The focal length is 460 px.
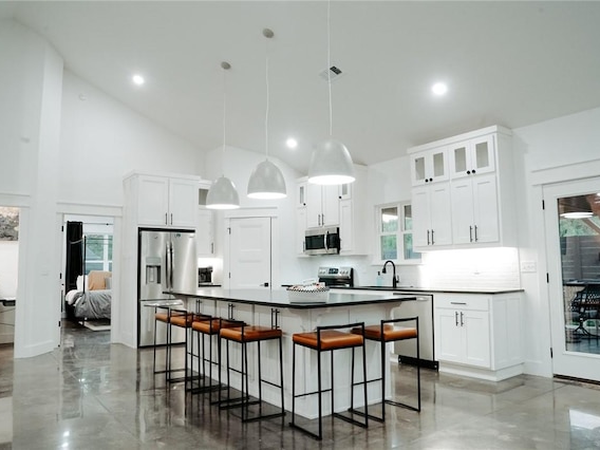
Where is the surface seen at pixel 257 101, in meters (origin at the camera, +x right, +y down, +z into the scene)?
(-0.59, -1.70, 6.31)

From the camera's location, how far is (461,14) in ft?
13.2

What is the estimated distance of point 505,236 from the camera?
502 cm

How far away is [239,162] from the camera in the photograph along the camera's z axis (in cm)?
786

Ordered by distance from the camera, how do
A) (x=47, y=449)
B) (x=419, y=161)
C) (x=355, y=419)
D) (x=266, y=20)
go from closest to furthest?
(x=47, y=449) < (x=355, y=419) < (x=266, y=20) < (x=419, y=161)

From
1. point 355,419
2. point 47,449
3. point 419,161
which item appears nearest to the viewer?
point 47,449

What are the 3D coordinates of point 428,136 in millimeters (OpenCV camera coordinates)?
(1648, -1132, 5871)

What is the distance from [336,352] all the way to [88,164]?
17.8 feet

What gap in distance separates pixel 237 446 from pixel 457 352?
2914 mm

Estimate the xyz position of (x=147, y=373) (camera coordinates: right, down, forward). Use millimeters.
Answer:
(-1707, 1661, 5117)

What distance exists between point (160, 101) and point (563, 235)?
5.89m

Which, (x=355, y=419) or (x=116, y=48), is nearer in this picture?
(x=355, y=419)

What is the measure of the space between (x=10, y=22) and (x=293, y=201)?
4.74m

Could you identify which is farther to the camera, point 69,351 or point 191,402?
point 69,351

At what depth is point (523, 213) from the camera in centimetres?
515

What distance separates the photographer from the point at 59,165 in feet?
22.8

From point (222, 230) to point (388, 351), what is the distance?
422cm

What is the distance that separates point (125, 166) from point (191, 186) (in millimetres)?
1172

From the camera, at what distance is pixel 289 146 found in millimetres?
7258

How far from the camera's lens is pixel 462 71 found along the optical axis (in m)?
4.64

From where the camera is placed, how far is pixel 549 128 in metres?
4.97

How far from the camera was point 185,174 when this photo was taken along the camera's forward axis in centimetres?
788

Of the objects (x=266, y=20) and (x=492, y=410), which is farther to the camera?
(x=266, y=20)
